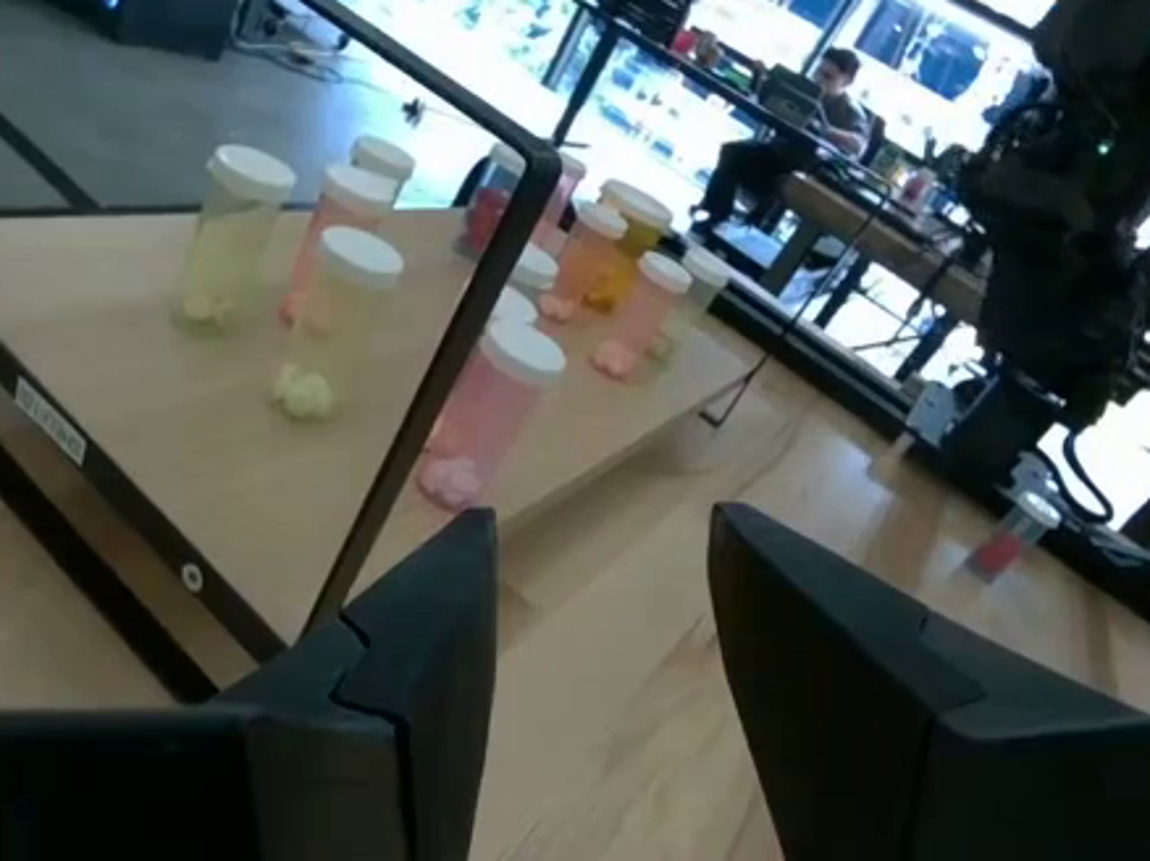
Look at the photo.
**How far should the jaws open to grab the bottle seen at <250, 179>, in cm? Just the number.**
2.3

